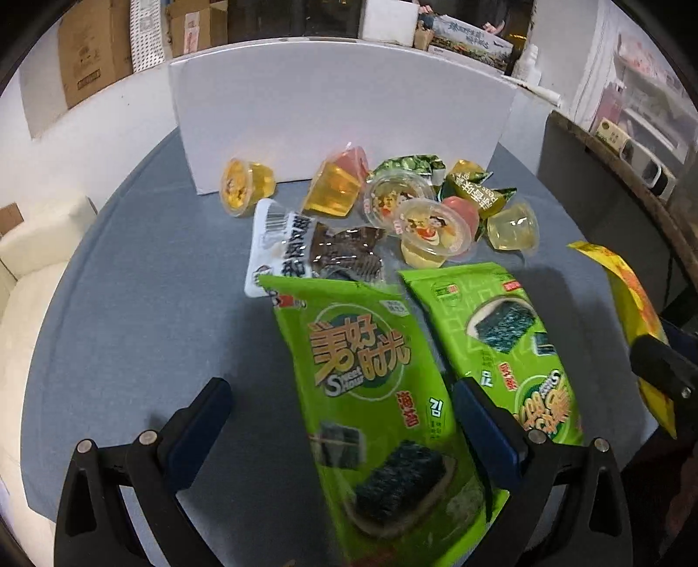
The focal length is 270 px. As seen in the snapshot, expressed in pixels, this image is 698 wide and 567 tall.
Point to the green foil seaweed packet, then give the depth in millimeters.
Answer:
[371,393], 95 millimeters

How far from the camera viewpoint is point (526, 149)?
1.666 ft

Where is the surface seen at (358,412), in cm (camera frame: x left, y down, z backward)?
(-0.5, 3.9, -8.9)

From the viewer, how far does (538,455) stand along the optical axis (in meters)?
0.053

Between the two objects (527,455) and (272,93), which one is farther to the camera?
(272,93)

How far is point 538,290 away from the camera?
0.166m

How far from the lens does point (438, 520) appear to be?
7.0 centimetres

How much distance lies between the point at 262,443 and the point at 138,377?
77 millimetres

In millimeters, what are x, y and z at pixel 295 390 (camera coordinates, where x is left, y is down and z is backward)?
(22, 40, -116)

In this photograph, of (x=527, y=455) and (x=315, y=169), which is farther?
(x=315, y=169)

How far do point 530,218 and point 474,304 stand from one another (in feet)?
0.313

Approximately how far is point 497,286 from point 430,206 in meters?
0.063

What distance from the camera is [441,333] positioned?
0.123 m

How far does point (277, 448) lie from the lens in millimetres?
101

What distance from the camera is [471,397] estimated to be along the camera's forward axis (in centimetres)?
9.1

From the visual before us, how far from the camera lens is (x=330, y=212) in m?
0.175

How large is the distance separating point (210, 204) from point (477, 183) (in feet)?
0.702

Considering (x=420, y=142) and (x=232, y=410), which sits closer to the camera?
(x=232, y=410)
